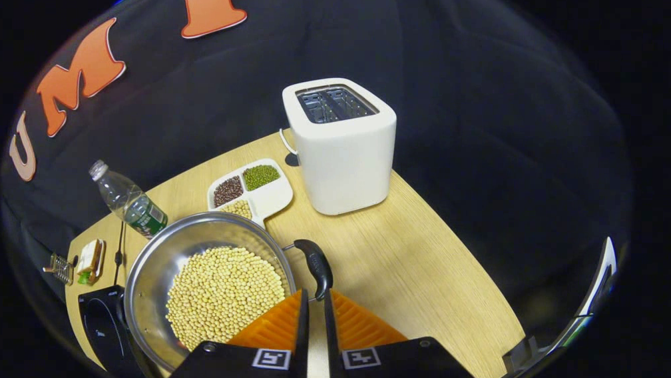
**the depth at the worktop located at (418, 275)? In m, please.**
0.243 m

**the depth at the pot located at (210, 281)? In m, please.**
0.231 m

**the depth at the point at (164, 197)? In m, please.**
0.396 m

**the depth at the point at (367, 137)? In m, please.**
0.233 m

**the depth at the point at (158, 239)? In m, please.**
0.227 m

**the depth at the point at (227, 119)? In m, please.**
0.491 m

